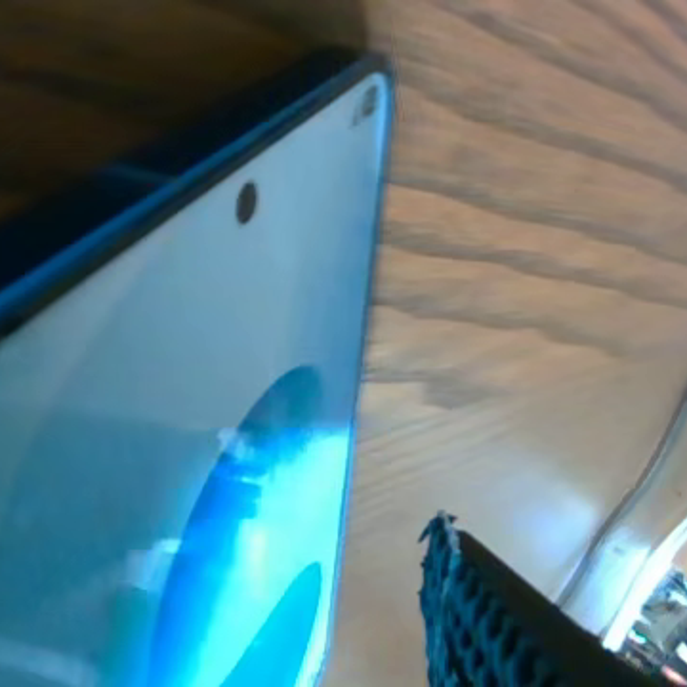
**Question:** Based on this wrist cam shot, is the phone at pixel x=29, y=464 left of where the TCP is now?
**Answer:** yes

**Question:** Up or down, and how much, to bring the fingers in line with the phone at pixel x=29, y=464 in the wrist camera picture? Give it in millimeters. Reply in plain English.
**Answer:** To line the gripper up with the phone at pixel x=29, y=464 in its own frame, it must move 36 mm up.

